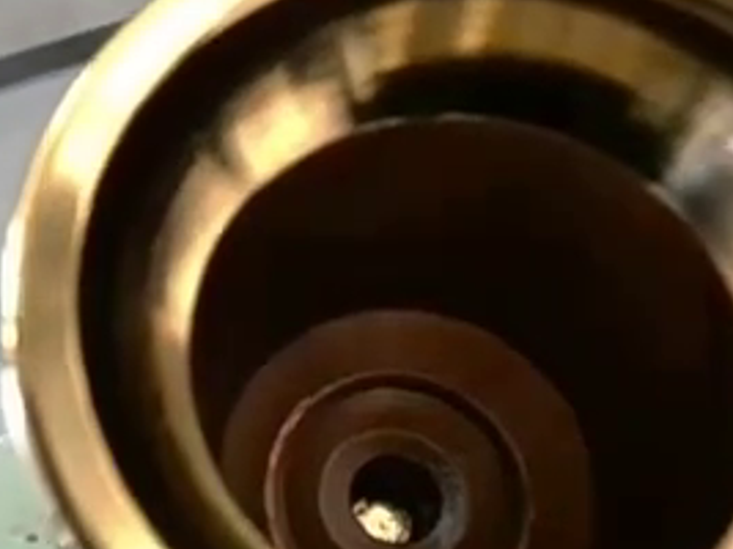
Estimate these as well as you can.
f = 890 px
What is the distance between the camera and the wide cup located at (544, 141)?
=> 3.5 inches
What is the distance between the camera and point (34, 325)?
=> 2.1 inches
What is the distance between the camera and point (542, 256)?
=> 3.7 inches
